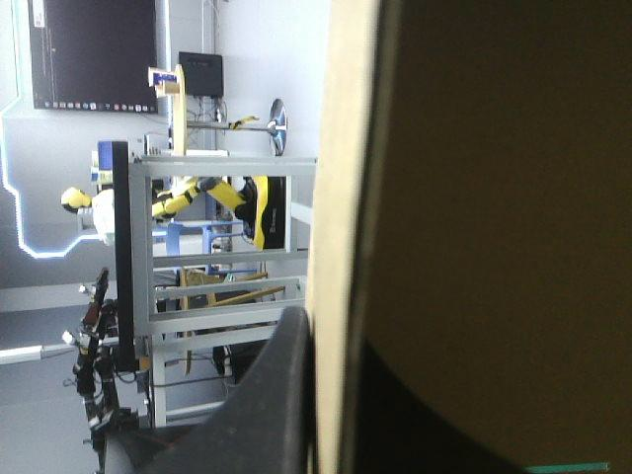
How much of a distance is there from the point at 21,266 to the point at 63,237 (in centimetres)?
45.3

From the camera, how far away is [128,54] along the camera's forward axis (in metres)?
4.755

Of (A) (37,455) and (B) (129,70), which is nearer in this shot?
(A) (37,455)

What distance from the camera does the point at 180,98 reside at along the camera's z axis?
3.301m

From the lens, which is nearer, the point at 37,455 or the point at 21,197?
the point at 37,455

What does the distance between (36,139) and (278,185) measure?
8.481 ft

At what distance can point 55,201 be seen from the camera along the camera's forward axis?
463.9 cm

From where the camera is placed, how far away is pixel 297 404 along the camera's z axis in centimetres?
7.6

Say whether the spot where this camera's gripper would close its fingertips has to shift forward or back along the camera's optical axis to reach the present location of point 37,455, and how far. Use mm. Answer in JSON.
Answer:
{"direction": "forward", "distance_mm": 3019}

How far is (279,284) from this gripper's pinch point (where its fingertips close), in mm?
2959

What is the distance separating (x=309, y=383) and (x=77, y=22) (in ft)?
17.391

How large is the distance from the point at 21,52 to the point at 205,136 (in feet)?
5.808

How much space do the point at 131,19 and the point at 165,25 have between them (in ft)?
1.063

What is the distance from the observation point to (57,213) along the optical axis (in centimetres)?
465.5

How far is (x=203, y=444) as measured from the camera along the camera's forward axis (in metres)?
0.065

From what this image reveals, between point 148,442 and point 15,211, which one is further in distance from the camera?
point 15,211

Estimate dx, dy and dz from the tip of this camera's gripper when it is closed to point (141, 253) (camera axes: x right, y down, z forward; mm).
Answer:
(-585, 107, 1555)

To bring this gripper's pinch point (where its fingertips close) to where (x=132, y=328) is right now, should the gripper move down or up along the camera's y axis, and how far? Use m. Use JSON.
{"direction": "down", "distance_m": 0.377}

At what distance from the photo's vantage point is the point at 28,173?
4.542 metres

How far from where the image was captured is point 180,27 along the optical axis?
509.0cm

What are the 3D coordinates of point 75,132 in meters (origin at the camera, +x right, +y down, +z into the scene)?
(-2.229, -0.753, 4.635)

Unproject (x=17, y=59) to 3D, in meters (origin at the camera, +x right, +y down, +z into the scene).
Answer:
(-2.651, -1.376, 4.434)

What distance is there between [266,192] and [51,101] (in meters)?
2.521

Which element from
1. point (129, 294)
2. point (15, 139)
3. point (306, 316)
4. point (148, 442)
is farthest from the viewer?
point (15, 139)

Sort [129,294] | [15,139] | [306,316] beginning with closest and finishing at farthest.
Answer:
[306,316], [129,294], [15,139]

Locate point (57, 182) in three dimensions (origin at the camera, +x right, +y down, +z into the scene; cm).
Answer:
(-239.1, -28.7, 462.8)

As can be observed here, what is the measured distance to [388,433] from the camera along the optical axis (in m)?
0.067
